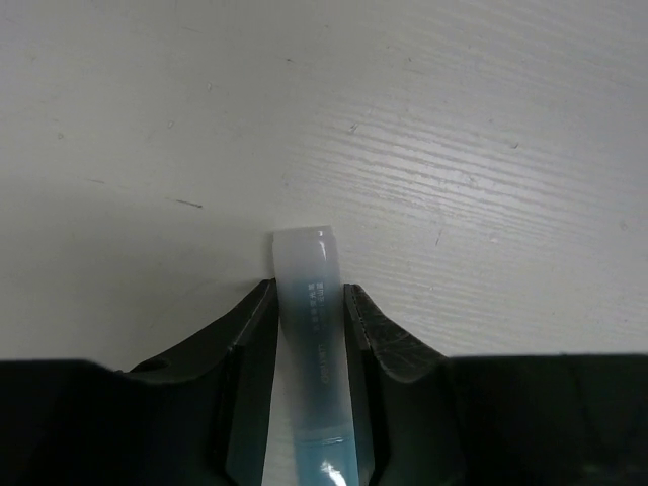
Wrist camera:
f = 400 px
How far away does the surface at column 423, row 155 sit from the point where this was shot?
Close to 15.1 centimetres.
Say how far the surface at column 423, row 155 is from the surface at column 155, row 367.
About 11.9 centimetres apart.
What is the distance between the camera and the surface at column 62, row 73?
Depth: 14.0 centimetres.
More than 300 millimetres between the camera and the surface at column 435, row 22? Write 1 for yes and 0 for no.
0
